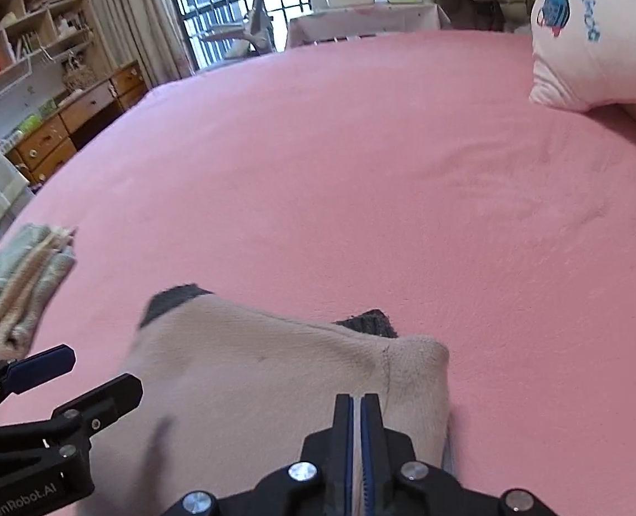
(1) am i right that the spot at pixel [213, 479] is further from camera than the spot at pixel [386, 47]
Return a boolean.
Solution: false
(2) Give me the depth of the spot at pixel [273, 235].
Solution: approx. 332 millimetres
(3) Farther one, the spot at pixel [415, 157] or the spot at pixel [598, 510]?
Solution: the spot at pixel [415, 157]
